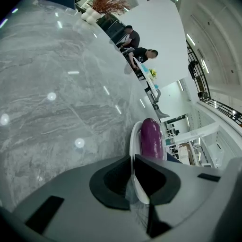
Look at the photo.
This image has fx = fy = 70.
nearer item, the point at (x=141, y=57) vs the eggplant @ (x=151, y=137): eggplant @ (x=151, y=137)
the eggplant @ (x=151, y=137) to the point at (x=116, y=103) straight line (centimeters): 11.0
the point at (x=177, y=77) distance from lens (centimeters): 193.2
the point at (x=116, y=103) vs the point at (x=128, y=101) farther: point at (x=128, y=101)
Euclidean the point at (x=172, y=117)–the point at (x=81, y=102) (centimeters): 624.5
closest between the point at (x=87, y=155) and the point at (x=172, y=117): point at (x=87, y=155)
camera depth of the point at (x=81, y=102) (centimeters): 10.0
estimated 3D distance, the point at (x=141, y=57) to the point at (x=177, y=77) (centimeters): 180.8
